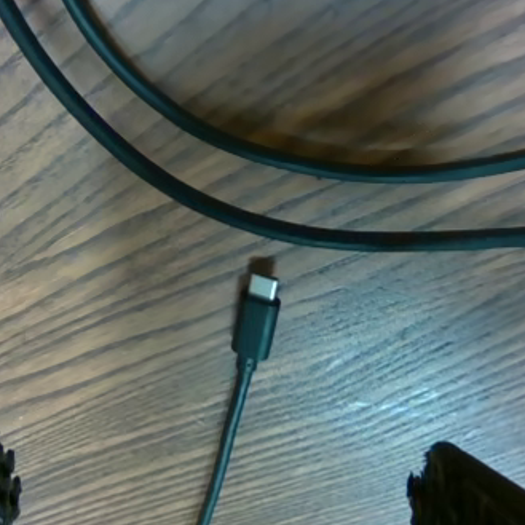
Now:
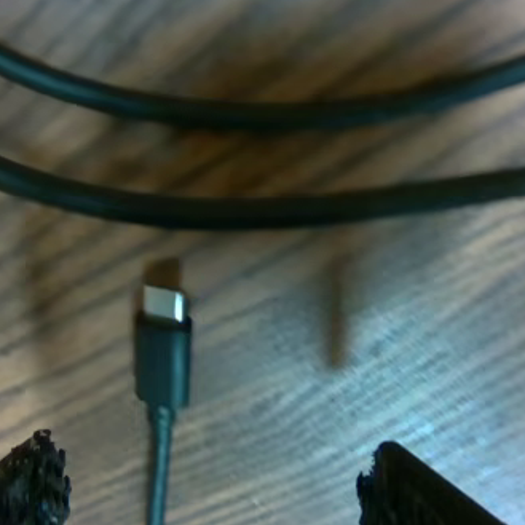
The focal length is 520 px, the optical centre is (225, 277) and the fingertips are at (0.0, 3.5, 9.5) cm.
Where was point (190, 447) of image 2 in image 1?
[260, 391]
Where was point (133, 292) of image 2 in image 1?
[239, 276]
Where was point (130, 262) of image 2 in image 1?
[241, 256]
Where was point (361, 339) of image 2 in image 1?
[394, 325]
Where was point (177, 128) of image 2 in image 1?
[290, 172]
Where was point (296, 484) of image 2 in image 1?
[332, 426]
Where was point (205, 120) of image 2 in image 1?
[313, 171]
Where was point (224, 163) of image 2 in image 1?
[317, 196]
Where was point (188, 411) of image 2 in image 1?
[264, 364]
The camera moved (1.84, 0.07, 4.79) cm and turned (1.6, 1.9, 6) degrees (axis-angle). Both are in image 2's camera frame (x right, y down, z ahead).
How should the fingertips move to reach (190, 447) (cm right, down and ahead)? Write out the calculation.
Match in image 1: (260, 391)
Lens distortion: small
With the camera's turn undone = (260, 391) rotated by (-1.6, -1.9, -6) degrees = (255, 403)
Disparity in x = 255 - 190 = 65 px
Pixels from centre = 255 - 225 = 30 px
Depth = (focal length * move right - pixels from centre * move ahead) / disparity = (520 * 1.84 - 30 * 4.79) / 65 = (956.8 - 143.7) / 65 = 813.1 / 65 = 12.5 cm
Right of the camera = (x - centre x) * depth / focal length = (190 - 225) * 12.5 / 520 = -0.8 cm
Down from the camera = (y - centre y) * depth / focal length = (447 - 277) * 12.5 / 520 = 4.1 cm
From the fingertips = (right, down, depth) - fingertips = (-0.8, 4.1, 12.5) - (0.0, 3.5, 9.5) = (-0.8, 0.6, 3.0) cm
Between the fingers? no
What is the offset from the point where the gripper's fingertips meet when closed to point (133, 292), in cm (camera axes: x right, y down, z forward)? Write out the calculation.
Match in image 1: (239, 276)
Lens distortion: small
With the camera's turn undone = (239, 276) rotated by (-1.6, -1.9, -6) degrees = (222, 290)
Disparity in x = 222 - 133 = 89 px
Pixels from centre = 222 - 225 = -3 px
Depth = (focal length * move right - pixels from centre * move ahead) / disparity = (520 * 1.84 - (-3) * 4.79) / 89 = (956.8 - (-14.37)) / 89 = 971.17 / 89 = 10.9 cm
Right of the camera = (x - centre x) * depth / focal length = (133 - 225) * 10.9 / 520 = -1.9 cm
Down from the camera = (y - centre y) * depth / focal length = (292 - 277) * 10.9 / 520 = 0.3 cm
From the fingertips = (right, down, depth) - fingertips = (-1.9, 0.3, 10.9) - (0.0, 3.5, 9.5) = (-1.9, -3.2, 1.4) cm
Between the fingers? no
